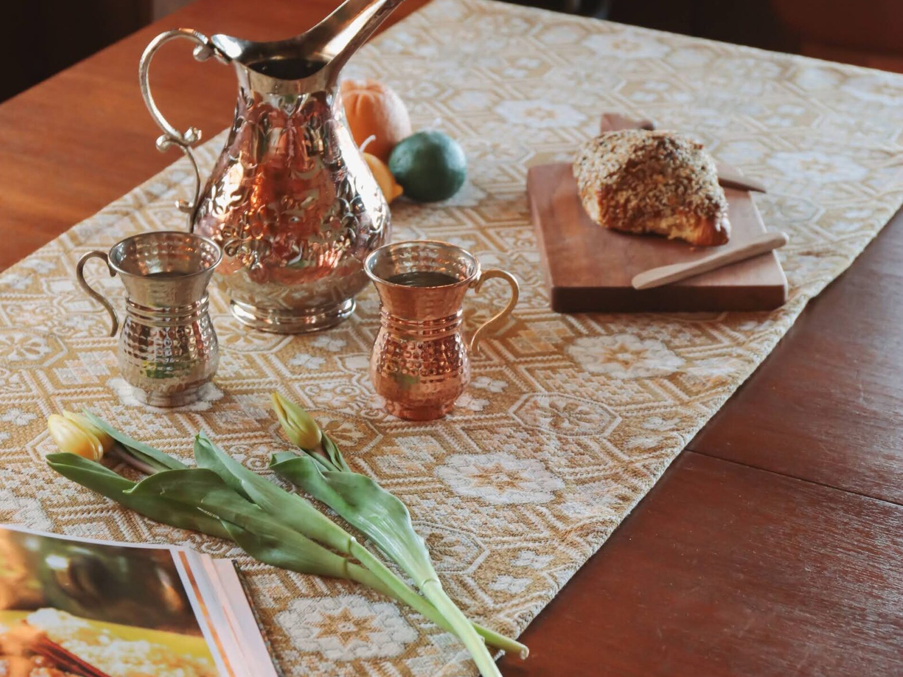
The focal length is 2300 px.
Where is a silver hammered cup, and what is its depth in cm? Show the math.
Location: (162, 314)
Endpoints: (152, 232), (174, 406)
Span in pixels = sqrt((174 - 152)^2 + (406 - 232)^2) = 175 px
Actual span: about 10.6 cm
Depth = focal length * actual span / span in pixels = 2300 * 10.6 / 175 = 139.3 cm
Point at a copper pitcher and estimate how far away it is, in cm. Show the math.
Location: (289, 170)
Endpoints: (286, 330), (295, 36)
Span in pixels = sqrt((295 - 286)^2 + (330 - 36)^2) = 294 px
Actual span: about 18.1 cm
Depth = focal length * actual span / span in pixels = 2300 * 18.1 / 294 = 141.6 cm
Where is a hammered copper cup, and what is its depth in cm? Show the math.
Location: (427, 324)
Endpoints: (414, 419), (438, 243)
Span in pixels = sqrt((438 - 414)^2 + (419 - 243)^2) = 178 px
Actual span: about 10.7 cm
Depth = focal length * actual span / span in pixels = 2300 * 10.7 / 178 = 138.3 cm
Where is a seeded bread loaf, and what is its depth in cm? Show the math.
Location: (653, 186)
Endpoints: (576, 160), (727, 214)
Span in pixels = sqrt((727 - 576)^2 + (214 - 160)^2) = 160 px
Actual span: about 10.9 cm
Depth = focal length * actual span / span in pixels = 2300 * 10.9 / 160 = 156.7 cm
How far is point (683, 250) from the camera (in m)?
1.547
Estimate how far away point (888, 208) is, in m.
1.660
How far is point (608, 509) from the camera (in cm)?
131.9
